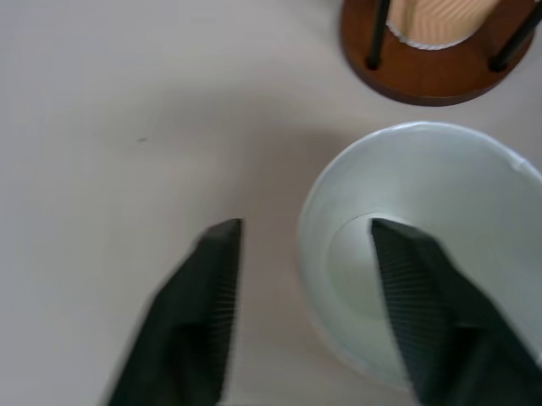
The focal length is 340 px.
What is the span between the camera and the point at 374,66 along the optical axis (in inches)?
7.52

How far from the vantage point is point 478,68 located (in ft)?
0.611

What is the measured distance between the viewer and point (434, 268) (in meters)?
0.070

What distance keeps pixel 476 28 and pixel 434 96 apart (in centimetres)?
4.3

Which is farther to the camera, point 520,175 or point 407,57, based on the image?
point 407,57

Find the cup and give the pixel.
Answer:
(457,194)

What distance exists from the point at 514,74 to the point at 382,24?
91mm

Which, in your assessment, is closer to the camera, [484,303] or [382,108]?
[484,303]

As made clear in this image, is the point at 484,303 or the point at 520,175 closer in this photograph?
the point at 484,303

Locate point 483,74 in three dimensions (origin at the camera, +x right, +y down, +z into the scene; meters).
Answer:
(0.119, -0.073, 0.185)

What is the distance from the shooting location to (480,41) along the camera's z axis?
189 mm

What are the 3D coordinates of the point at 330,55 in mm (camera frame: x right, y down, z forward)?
(37, -94, 209)

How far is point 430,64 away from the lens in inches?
7.53

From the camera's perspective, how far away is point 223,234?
0.273 feet

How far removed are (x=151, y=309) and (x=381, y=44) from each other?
17.4 centimetres

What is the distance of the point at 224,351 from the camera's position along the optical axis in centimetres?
7.7

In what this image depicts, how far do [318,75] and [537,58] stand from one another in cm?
12.6

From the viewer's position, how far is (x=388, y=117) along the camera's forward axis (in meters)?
0.197
